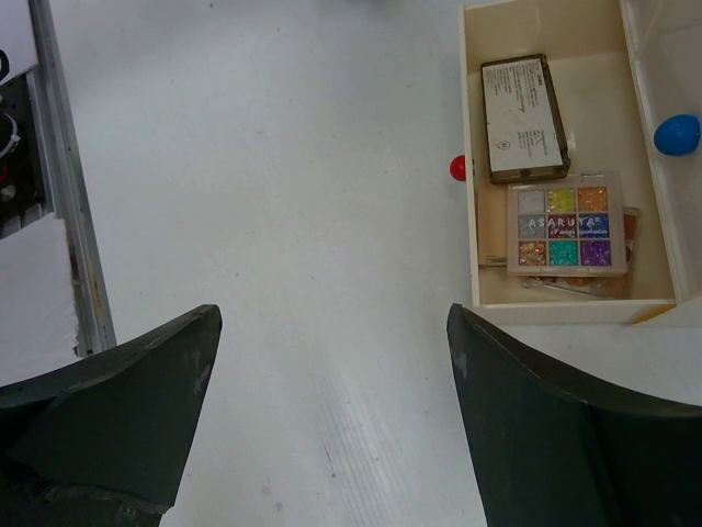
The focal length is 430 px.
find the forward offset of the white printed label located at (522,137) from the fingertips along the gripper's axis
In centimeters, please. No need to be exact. About 19 cm.
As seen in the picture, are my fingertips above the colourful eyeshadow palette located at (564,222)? No.
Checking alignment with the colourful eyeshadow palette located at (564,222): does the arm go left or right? Right, as far as I can tell.
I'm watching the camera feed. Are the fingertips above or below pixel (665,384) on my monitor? The fingertips appear above pixel (665,384) in the picture.
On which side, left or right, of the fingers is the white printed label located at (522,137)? I'd say right.
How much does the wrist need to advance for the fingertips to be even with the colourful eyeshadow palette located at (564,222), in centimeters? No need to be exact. Approximately 13 cm.
